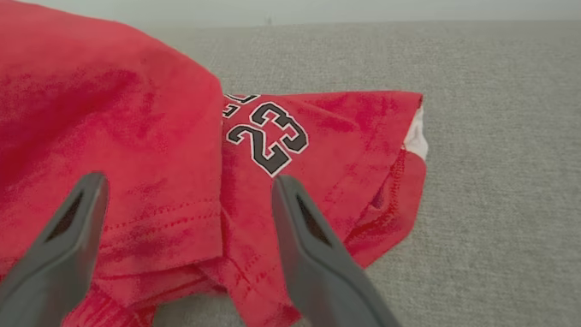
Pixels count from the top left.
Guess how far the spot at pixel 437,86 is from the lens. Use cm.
Approximately 26.3 cm
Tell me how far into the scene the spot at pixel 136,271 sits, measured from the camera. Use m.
Approximately 0.130 m
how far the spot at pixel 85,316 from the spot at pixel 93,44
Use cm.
Approximately 8.8 cm
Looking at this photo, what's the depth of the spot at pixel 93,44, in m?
Approximately 0.124 m
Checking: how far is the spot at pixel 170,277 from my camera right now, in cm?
Approximately 13.5 cm
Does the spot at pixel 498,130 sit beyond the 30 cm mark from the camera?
Nope
